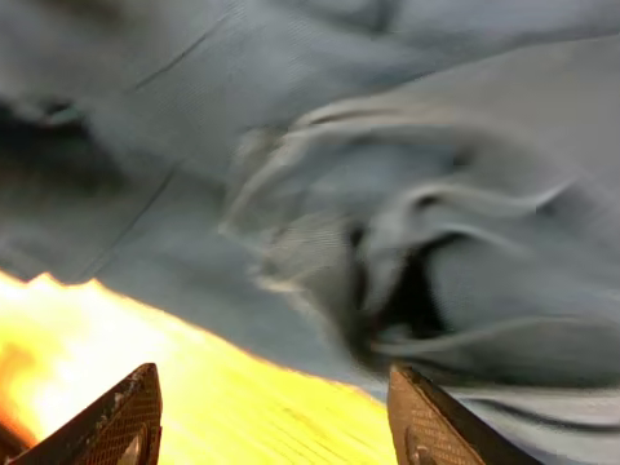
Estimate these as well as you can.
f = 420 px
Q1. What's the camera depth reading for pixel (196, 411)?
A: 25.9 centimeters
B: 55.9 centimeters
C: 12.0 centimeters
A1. A

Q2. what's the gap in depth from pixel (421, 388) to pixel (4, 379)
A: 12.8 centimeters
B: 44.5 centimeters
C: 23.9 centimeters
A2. C

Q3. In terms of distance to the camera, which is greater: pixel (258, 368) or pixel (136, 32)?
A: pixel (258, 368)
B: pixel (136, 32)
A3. A

